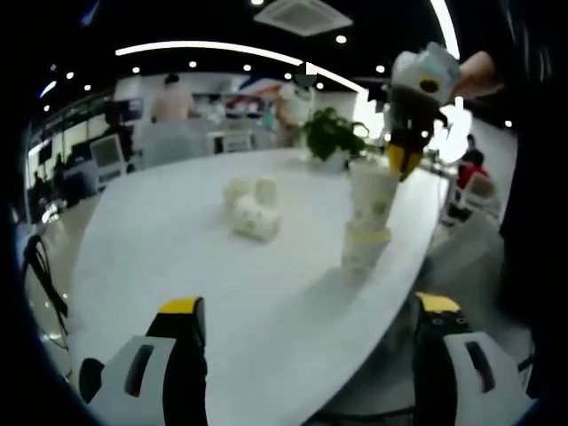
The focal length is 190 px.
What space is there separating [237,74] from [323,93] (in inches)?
115.11

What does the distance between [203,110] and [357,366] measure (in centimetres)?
540.1

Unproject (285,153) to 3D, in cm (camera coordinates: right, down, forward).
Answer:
(-11.5, -45.8, 128.7)

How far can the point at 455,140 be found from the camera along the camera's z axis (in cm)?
284.4

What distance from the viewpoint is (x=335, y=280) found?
0.30m

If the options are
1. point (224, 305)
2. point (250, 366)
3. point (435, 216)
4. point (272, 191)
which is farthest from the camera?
point (435, 216)

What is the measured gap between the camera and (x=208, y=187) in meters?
0.59

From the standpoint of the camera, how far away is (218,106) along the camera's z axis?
4060mm

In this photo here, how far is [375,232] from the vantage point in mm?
244

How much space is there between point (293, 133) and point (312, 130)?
0.75 meters

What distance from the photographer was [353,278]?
0.30 meters

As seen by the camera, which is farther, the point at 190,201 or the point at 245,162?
the point at 245,162

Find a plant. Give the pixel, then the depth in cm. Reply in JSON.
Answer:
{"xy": [328, 136], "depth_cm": 79.5}

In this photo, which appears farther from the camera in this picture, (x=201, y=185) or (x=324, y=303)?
(x=201, y=185)

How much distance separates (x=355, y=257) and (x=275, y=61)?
629.1cm

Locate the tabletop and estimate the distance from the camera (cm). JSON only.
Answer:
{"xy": [177, 248], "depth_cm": 30.9}

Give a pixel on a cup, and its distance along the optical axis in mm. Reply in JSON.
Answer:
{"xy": [372, 193], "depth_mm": 214}

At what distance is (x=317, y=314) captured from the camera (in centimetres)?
23.6

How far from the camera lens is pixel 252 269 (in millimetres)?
299

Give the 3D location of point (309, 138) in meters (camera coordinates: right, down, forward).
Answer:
(0.038, -0.387, 0.875)
